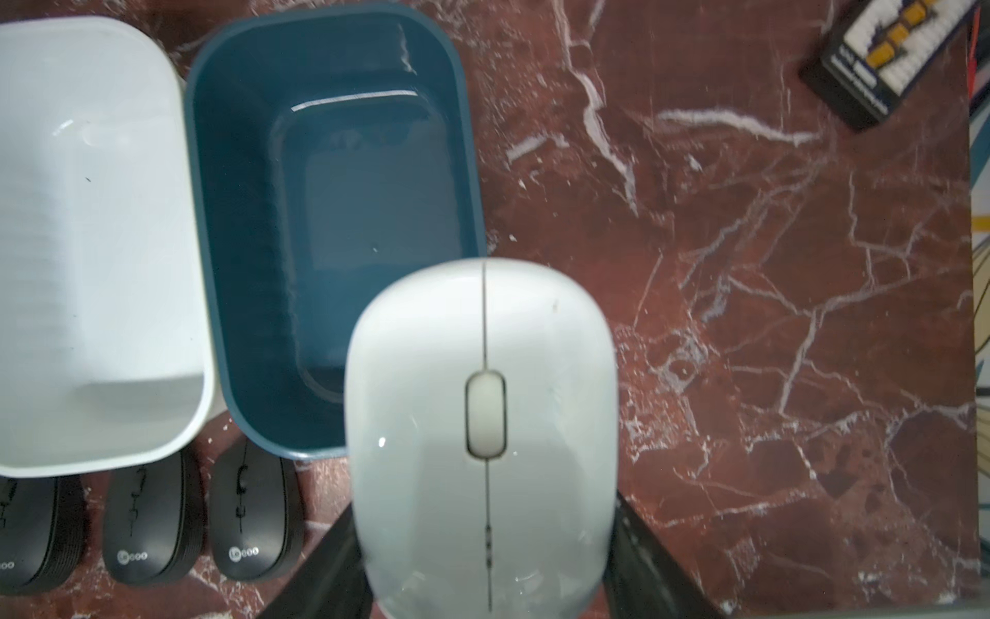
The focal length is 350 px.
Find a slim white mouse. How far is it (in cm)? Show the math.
Location: (482, 383)
Edges: (346, 438), (617, 438)
Size in pixels = 617 − 346 = 271 px
Actual size ≈ 5.7 cm
Distance = focal length × actual size ÷ size in pixels = 350 × 5.7 ÷ 271 = 7.4 cm
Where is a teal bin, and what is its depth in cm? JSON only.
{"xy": [328, 119], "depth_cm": 26.4}
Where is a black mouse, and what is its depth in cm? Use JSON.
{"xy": [256, 504], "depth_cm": 24.6}
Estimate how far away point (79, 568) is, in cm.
27.0
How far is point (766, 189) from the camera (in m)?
0.275
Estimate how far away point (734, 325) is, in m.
0.276
